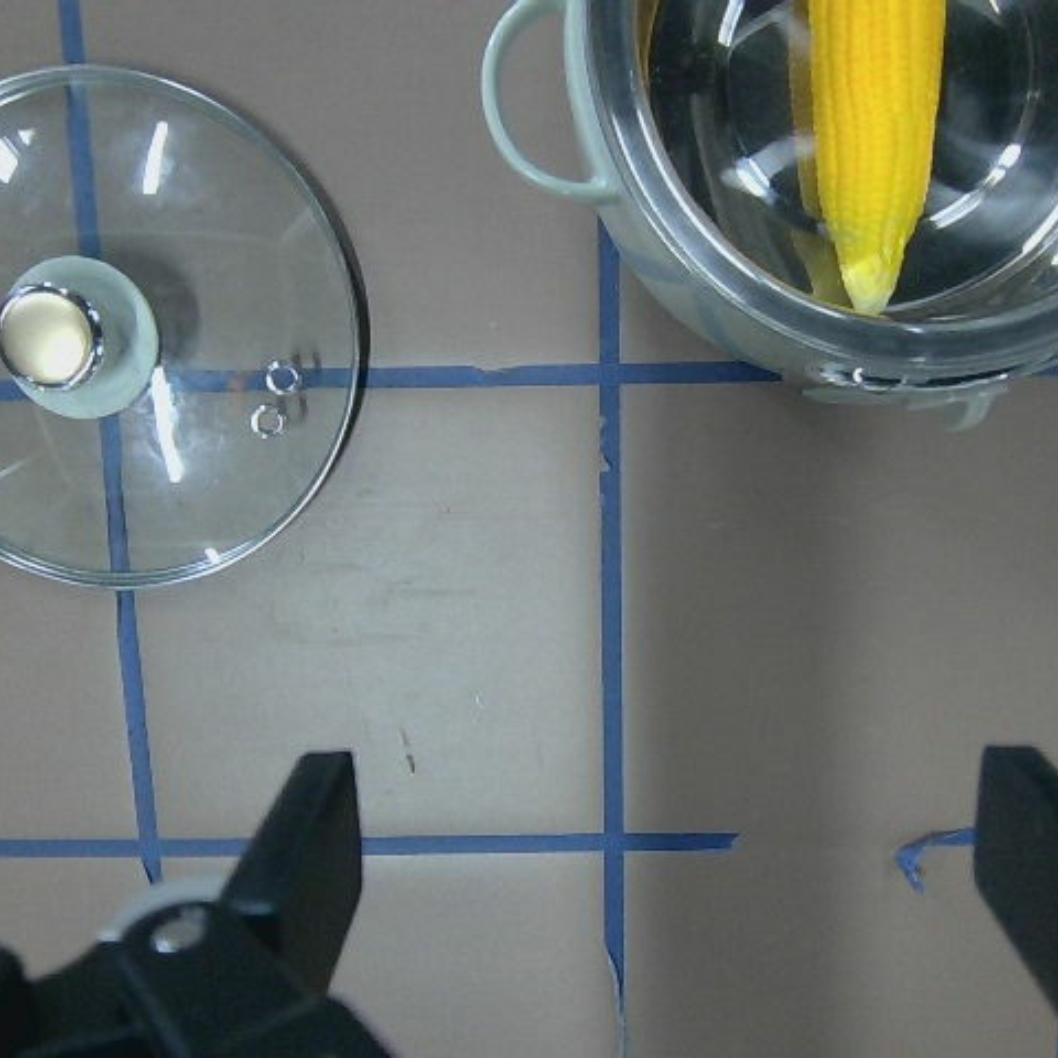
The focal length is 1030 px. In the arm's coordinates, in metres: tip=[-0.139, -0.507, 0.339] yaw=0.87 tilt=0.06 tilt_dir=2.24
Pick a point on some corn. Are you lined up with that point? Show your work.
Corn: pixel (873, 49)
Going straight down, the gripper lands at: (624, 501)
Gap right in the image ≈ 0.090 m
Gap up in the image ≈ 0.174 m
Image right, in the arm's axes = (cos(yaw), sin(yaw)) = (cos(0.87), sin(0.87)) = (0.645, 0.764)
Image up, in the arm's axes = (-sin(yaw), cos(yaw)) = (-0.764, 0.645)
Move = gap right · image right + gap up · image up = 0.090 · (0.645, 0.764) + 0.174 · (-0.764, 0.645) = (-0.075, 0.181) m
New position = tip + move = (-0.139, -0.507) + (-0.075, 0.181) = (-0.214, -0.326) m
Distance to move = √((-0.075)² + 0.181²) = 0.196 m
Lined up (within 0.02 m)? 0.196 ≥ 0.02, so no
